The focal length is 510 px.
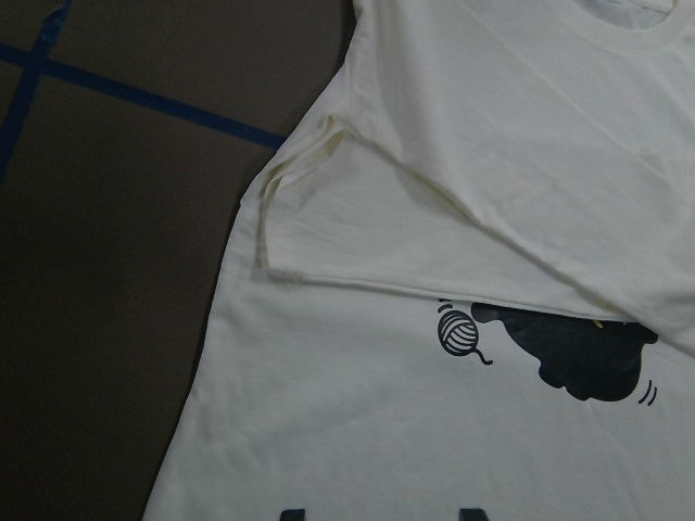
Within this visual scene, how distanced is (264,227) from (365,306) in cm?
8.1

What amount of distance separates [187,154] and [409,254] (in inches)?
6.06

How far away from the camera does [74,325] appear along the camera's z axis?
0.27m

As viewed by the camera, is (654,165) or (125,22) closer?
(125,22)

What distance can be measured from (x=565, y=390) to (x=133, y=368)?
0.29 m

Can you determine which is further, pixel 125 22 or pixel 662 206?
pixel 662 206

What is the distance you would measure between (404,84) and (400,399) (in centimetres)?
21.8

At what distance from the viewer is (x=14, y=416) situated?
0.840ft

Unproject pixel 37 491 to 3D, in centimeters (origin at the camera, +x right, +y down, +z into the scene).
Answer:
(-15.7, 11.6, 25.4)

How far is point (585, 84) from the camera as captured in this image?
41.4cm

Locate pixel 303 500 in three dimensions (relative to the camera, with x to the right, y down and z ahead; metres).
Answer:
(-0.026, 0.138, 0.294)

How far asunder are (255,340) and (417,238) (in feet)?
0.42

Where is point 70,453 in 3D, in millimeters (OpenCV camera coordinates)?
(-144, 99, 262)

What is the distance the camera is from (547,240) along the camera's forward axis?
0.38 metres

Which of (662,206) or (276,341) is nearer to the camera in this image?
(276,341)

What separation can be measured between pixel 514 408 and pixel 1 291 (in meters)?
0.32

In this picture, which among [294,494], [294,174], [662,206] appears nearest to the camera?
[294,494]

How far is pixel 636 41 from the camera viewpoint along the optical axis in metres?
0.44

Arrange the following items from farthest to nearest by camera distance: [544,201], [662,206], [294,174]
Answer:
[662,206]
[544,201]
[294,174]

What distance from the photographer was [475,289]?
1.148 feet

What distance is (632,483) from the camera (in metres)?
0.37

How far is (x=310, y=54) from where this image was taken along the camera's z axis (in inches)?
13.36

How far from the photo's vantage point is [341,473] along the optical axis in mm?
303
